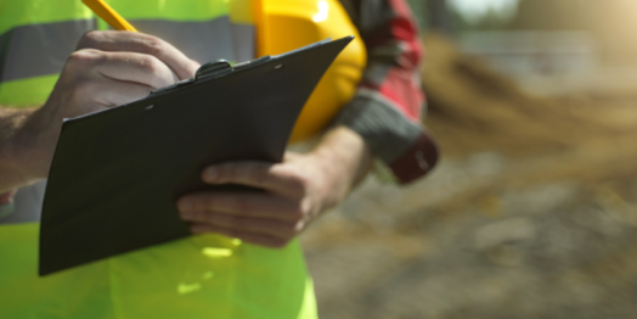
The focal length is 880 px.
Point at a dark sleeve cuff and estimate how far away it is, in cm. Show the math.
Location: (390, 135)
Opposite edges: (351, 100), (429, 171)
Span in the image = √((429 - 351)² + (171 - 100)²) = 105 px
Actual span ≈ 10.3 cm
Depth = focal length · actual span / span in the image = 880 · 10.3 / 105 = 86.3 cm
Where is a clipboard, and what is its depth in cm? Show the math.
Location: (168, 154)
Opposite edges: (41, 234), (353, 37)
Span in the image = √((353 - 41)² + (234 - 37)²) = 369 px
Actual span ≈ 25.6 cm
Depth = focal length · actual span / span in the image = 880 · 25.6 / 369 = 61.1 cm
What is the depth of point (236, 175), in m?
0.68
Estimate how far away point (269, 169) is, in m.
0.70
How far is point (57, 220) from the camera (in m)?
0.61
